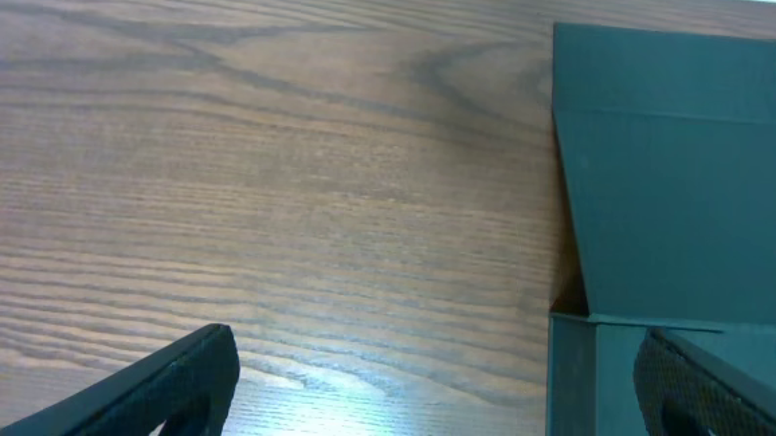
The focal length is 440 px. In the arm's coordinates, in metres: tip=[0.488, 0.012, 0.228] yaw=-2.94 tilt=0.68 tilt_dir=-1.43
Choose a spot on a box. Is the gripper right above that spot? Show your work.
Box: at (714, 254)
Going straight down, the gripper lands at: (416, 310)
Error right in the image ~ 0.193 m
Error up in the image ~ 0.038 m
Image right, in the arm's axes = (cos(yaw), sin(yaw)) = (cos(-2.94), sin(-2.94)) = (-0.980, -0.200)
Image up, in the arm's axes = (-sin(yaw), cos(yaw)) = (0.200, -0.980)
Move = error right * image right + error up * image up = 0.193 * (-0.980, -0.200) + 0.038 * (0.200, -0.980) = (-0.182, -0.076) m
Target = tip + move = (0.488, 0.012) + (-0.182, -0.076) = (0.306, -0.064) m
Length of the move = sqrt((-0.182)**2 + (-0.076)**2) = 0.197 m
Lined up (within 0.02 m)? 0.197 >= 0.02, so no
